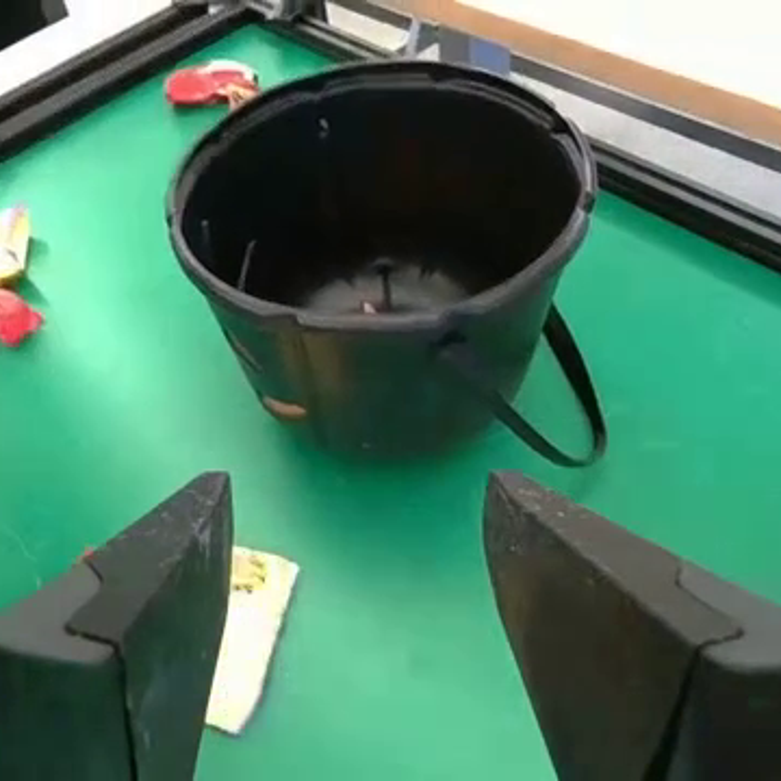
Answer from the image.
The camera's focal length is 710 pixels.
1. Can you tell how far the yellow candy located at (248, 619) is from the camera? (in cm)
31.8 centimetres
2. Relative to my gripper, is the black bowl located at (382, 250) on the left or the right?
right
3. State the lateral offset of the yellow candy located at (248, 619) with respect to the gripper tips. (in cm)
3.2 centimetres to the left
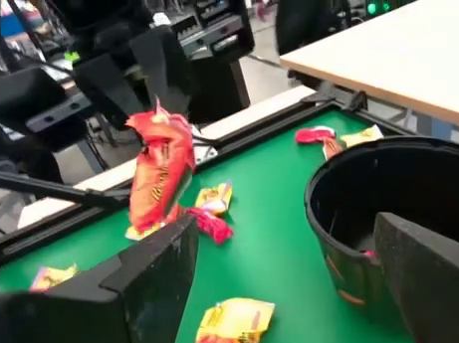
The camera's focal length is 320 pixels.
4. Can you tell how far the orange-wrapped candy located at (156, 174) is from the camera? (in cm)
17.5 centimetres
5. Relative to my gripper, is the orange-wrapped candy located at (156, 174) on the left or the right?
left
